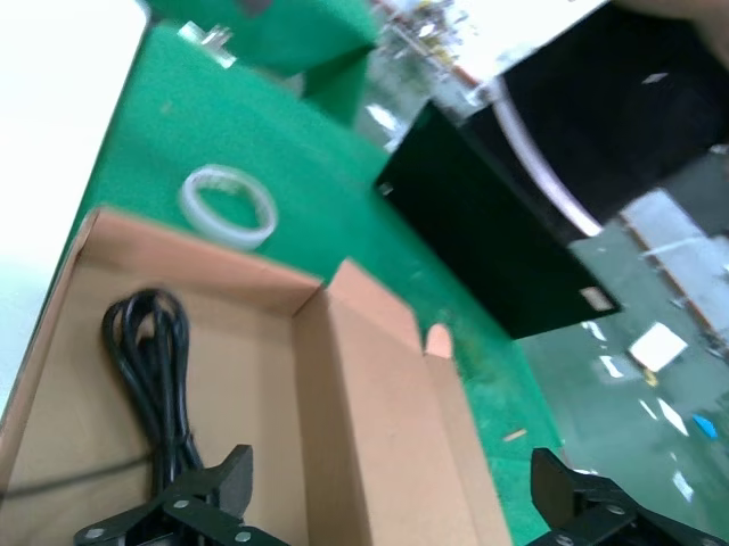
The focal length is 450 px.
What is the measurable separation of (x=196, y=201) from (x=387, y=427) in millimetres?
252

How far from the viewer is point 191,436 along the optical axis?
262 mm

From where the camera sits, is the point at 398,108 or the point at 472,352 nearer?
the point at 472,352

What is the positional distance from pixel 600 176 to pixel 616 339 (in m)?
3.288

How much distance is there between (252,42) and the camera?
3.668 ft

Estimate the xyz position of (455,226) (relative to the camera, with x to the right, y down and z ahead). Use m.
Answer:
(0.119, -0.067, 0.606)

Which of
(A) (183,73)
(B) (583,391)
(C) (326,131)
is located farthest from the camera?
(B) (583,391)

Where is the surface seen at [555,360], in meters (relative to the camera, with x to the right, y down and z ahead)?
(1.152, 0.515, 2.719)

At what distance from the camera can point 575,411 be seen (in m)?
2.459

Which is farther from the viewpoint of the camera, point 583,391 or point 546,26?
point 546,26

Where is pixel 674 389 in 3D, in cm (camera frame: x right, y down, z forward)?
(265.8, 98.2, 381.0)

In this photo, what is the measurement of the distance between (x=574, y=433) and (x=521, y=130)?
1.903 metres

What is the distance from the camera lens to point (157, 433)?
0.249 metres

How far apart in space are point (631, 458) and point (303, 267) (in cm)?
281.9

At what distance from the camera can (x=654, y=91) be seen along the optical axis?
2.718 feet

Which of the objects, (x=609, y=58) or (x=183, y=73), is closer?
(x=183, y=73)

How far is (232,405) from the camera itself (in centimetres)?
31.3

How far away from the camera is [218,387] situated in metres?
0.314

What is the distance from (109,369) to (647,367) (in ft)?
13.921

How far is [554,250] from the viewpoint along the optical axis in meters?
0.512

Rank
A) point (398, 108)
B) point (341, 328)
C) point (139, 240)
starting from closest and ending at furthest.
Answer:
point (139, 240) → point (341, 328) → point (398, 108)

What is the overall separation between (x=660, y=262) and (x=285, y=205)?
22.297ft

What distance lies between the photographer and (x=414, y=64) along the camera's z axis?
5122 mm
